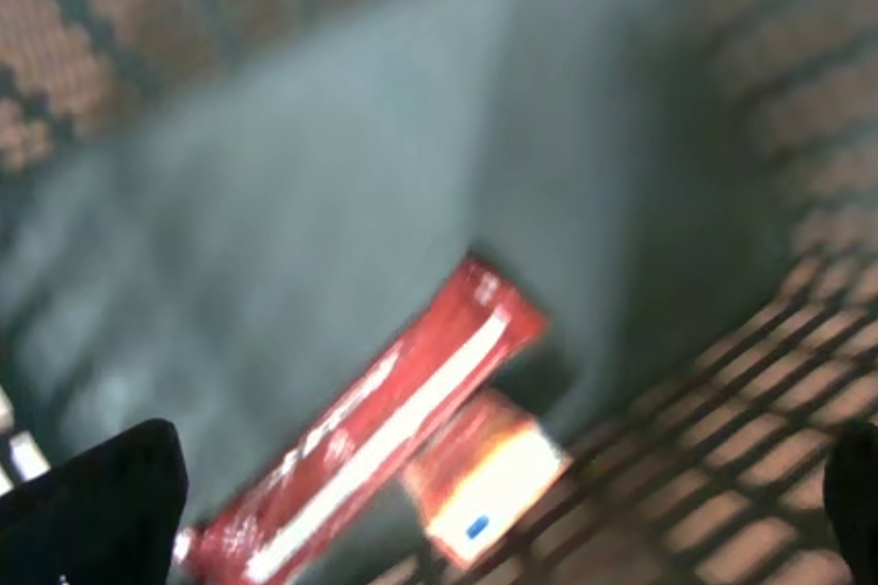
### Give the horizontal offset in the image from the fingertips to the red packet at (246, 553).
107mm left, approximately.

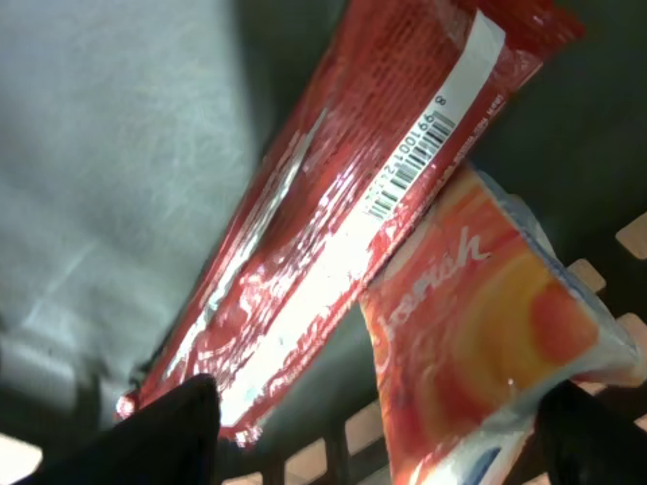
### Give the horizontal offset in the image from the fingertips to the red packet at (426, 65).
13mm right, approximately.

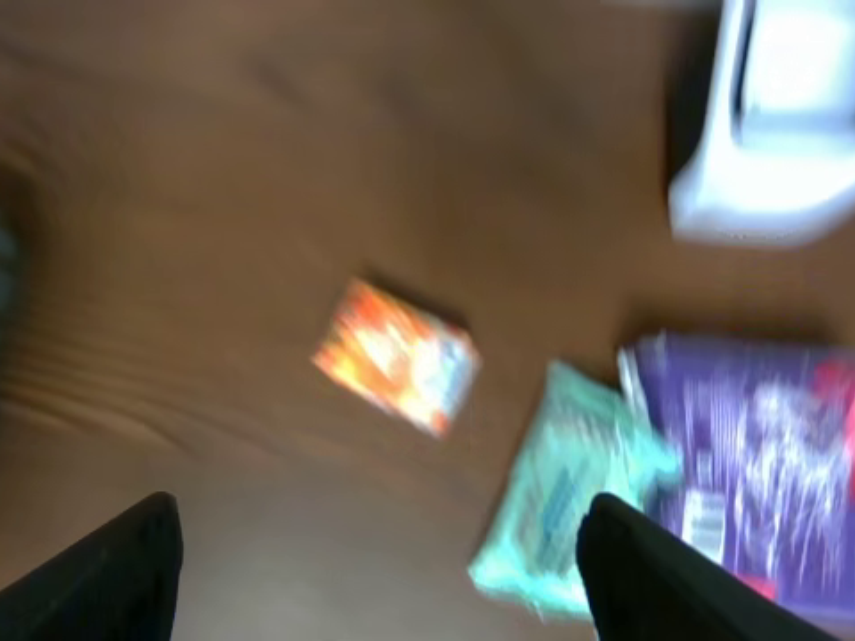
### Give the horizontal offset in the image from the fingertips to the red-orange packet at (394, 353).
10mm right, approximately.

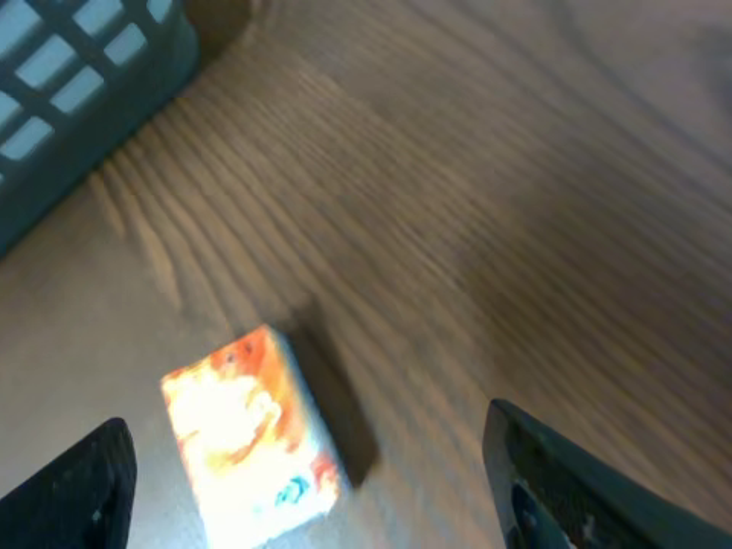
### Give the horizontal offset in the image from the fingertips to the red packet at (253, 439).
16mm left, approximately.

